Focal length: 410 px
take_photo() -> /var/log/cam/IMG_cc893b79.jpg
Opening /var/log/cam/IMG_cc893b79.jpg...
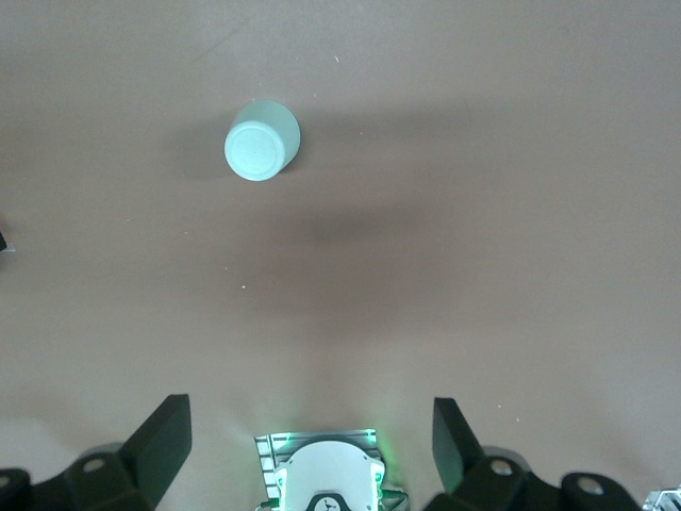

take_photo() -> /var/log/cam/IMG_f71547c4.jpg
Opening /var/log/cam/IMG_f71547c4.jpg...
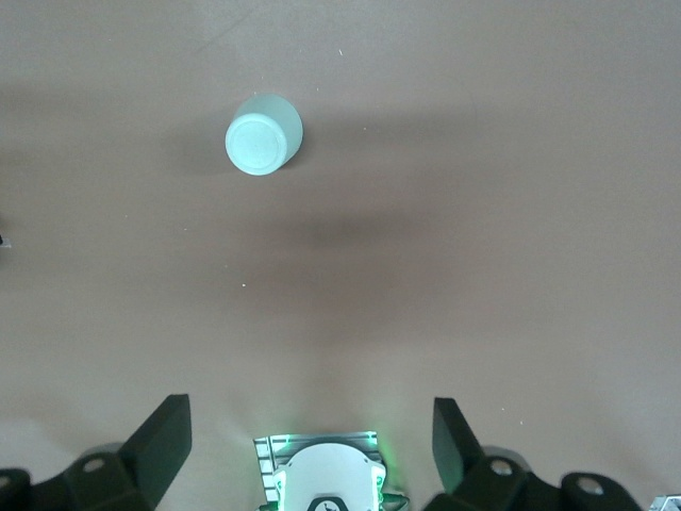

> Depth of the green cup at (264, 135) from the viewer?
About 371 millimeters
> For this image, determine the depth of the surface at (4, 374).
About 591 millimeters
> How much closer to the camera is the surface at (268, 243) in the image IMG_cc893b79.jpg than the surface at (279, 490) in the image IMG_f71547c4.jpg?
147 millimeters
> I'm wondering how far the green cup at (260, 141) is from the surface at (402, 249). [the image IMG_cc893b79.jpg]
About 232 millimeters
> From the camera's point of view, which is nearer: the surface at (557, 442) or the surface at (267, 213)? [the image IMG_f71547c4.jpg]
The surface at (267, 213)
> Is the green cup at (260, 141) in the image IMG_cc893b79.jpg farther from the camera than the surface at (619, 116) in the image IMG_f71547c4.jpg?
No
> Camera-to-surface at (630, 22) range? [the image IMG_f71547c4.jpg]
About 408 millimeters
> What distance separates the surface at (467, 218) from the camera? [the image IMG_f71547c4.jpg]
About 499 millimeters
